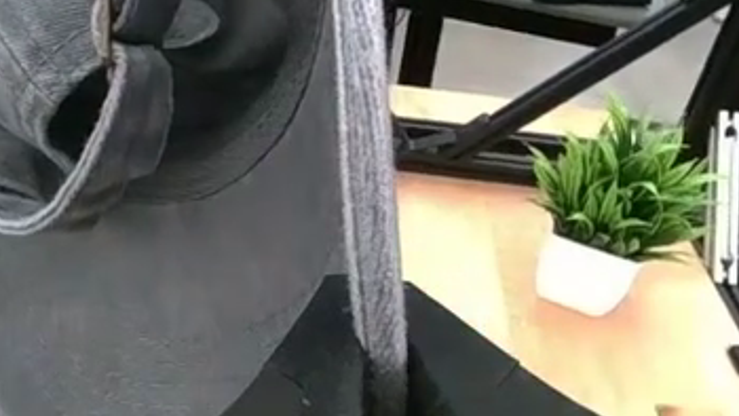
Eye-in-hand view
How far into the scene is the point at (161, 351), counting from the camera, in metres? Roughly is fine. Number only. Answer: 0.14
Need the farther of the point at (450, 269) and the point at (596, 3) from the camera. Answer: point at (596, 3)
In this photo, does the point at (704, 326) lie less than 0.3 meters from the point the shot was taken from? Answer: Nope
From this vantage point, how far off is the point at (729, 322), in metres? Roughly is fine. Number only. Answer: 0.58
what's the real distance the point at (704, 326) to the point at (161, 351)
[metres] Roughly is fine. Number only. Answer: 0.53
